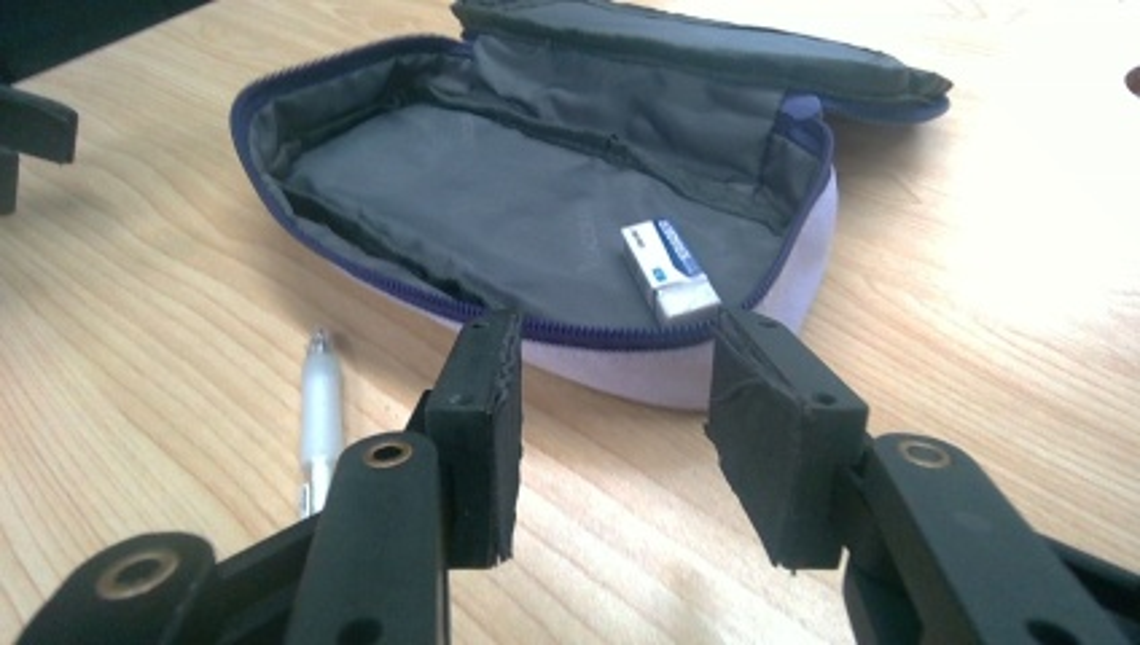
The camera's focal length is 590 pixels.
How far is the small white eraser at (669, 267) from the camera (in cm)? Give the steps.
True size ~ 1.9 cm
Endpoints: (640, 284), (692, 255)
Apparent size = sqrt((692 - 640)**2 + (284 - 255)**2) = 60 px
Depth = focal length * true size / apparent size = 590 * 1.9 / 60 = 18.7 cm
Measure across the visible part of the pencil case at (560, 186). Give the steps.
True size ~ 21.2 cm
Endpoints: (233, 121), (829, 240)
Apparent size = sqrt((829 - 233)**2 + (240 - 121)**2) = 608 px
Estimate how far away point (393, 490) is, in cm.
6.3
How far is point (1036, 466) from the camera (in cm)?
15.0
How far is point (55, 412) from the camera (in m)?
0.189
